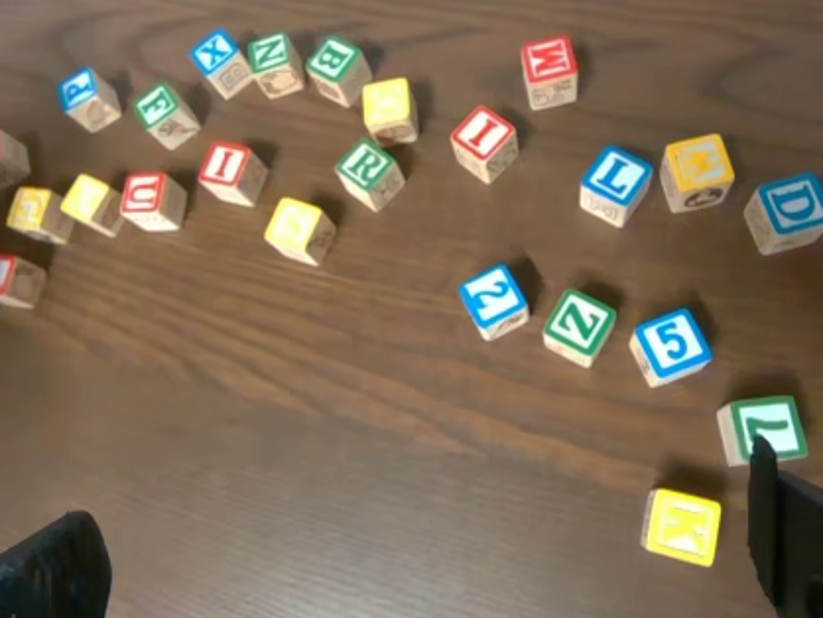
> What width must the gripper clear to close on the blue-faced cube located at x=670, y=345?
0.035 metres.
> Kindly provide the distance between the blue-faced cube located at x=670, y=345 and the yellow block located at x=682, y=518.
0.086 metres.
